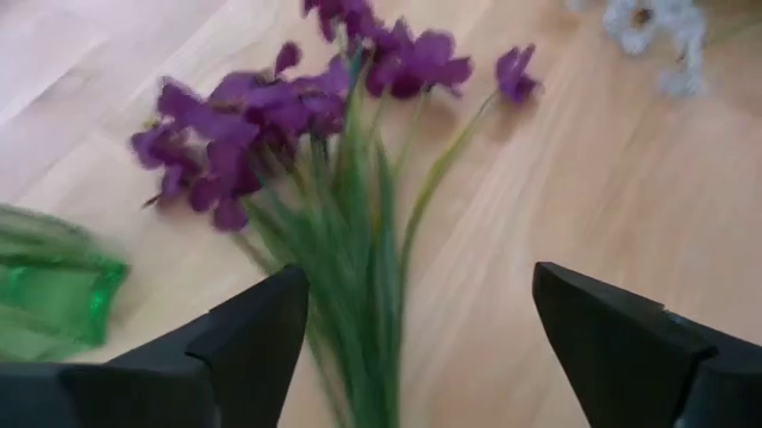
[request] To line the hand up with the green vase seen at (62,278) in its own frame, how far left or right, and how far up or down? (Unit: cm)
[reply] 14.0 cm to the left, 2.0 cm down
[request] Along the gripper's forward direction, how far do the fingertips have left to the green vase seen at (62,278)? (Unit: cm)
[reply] 3.9 cm
